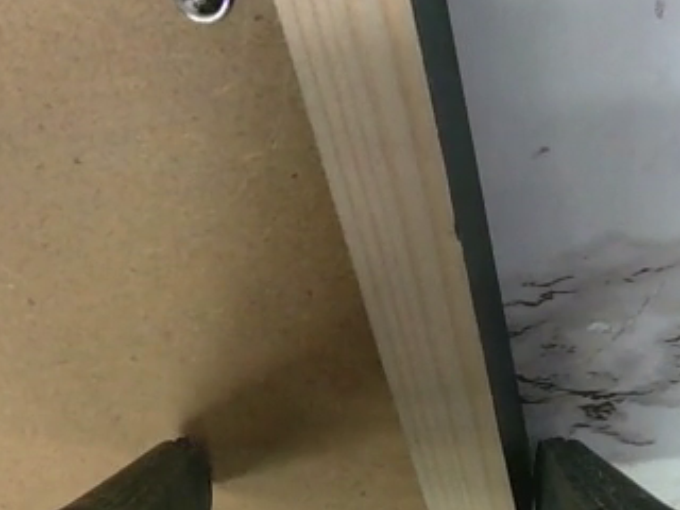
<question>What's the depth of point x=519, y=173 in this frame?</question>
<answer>12.0 centimeters</answer>
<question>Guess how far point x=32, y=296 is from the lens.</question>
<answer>14.5 centimeters</answer>
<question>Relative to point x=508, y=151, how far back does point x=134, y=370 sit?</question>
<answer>2.9 centimeters</answer>
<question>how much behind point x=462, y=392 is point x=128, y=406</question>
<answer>3.3 centimeters</answer>
